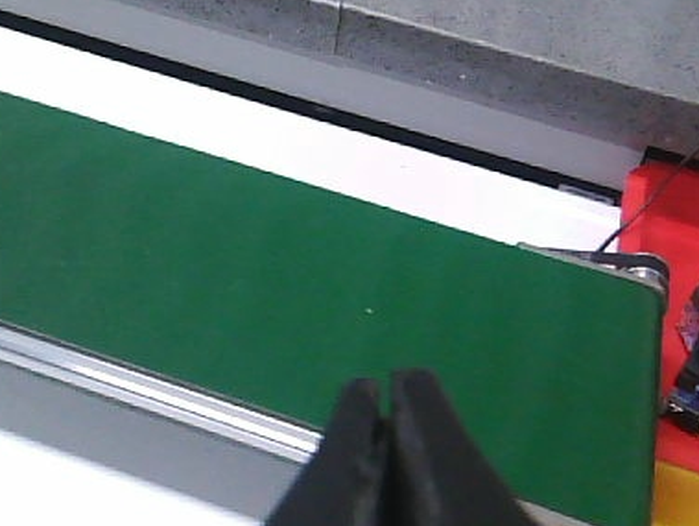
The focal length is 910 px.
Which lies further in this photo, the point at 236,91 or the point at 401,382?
the point at 236,91

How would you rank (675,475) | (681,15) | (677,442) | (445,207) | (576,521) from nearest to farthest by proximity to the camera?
(576,521) → (675,475) → (677,442) → (445,207) → (681,15)

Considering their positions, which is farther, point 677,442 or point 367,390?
point 677,442

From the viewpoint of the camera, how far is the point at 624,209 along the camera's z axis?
566 millimetres

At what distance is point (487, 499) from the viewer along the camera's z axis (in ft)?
0.273

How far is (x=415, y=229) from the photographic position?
46.2 cm

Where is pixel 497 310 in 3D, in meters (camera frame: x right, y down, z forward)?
(0.069, 0.022, 0.426)

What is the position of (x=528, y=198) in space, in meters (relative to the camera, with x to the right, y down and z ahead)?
(0.122, -0.044, 0.613)

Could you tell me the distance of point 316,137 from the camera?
0.636m

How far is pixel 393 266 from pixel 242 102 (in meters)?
0.268

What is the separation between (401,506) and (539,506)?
0.277m

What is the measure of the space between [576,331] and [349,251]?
4.48 inches

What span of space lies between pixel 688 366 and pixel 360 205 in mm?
183

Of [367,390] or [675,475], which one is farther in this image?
[675,475]

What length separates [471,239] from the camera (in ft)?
1.513

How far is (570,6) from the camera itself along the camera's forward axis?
627mm

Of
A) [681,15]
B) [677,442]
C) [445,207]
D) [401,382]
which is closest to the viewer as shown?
[401,382]

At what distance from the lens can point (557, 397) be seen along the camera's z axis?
1.284 ft

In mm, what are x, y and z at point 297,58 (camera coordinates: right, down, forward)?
(-36, -144, 633)

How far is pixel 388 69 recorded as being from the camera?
60.3 centimetres

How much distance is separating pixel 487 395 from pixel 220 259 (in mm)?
139

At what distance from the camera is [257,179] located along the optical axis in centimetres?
47.6

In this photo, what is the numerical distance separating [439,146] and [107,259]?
0.971 feet
